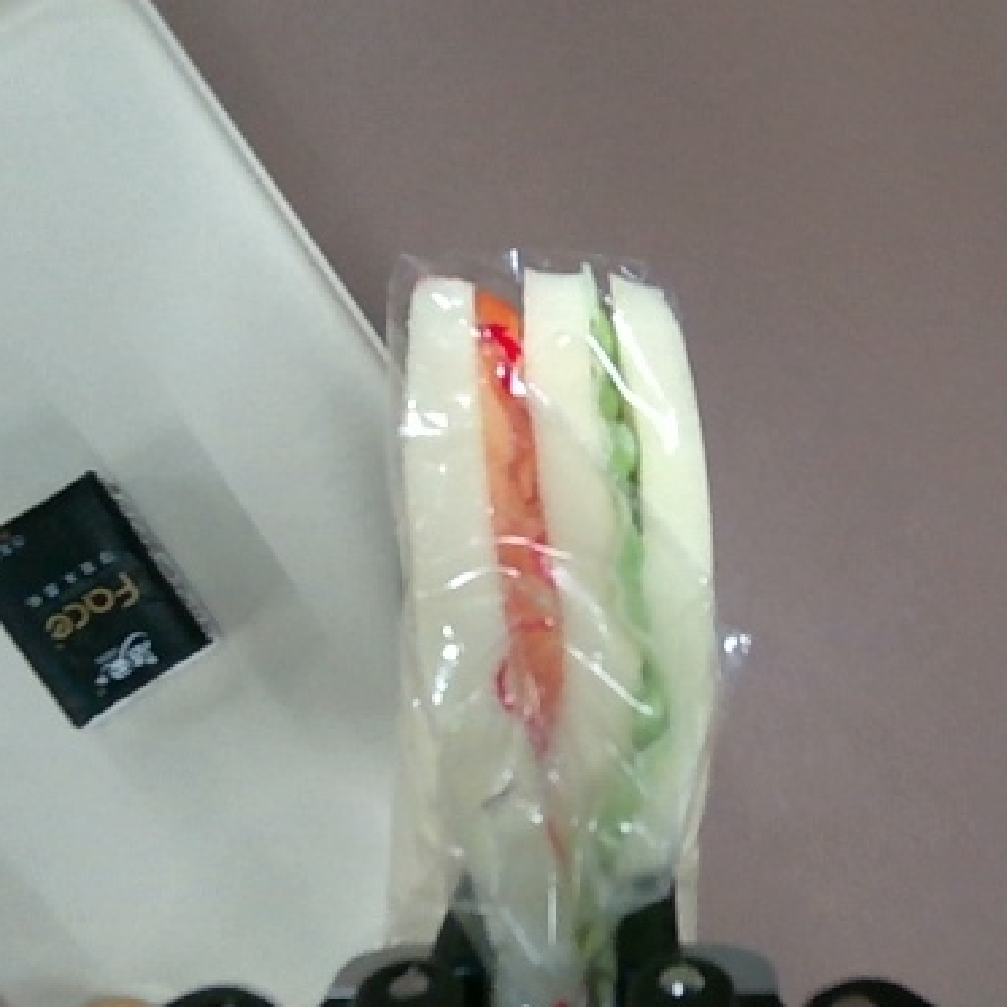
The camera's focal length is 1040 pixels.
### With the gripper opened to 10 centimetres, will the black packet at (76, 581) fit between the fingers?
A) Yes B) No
A

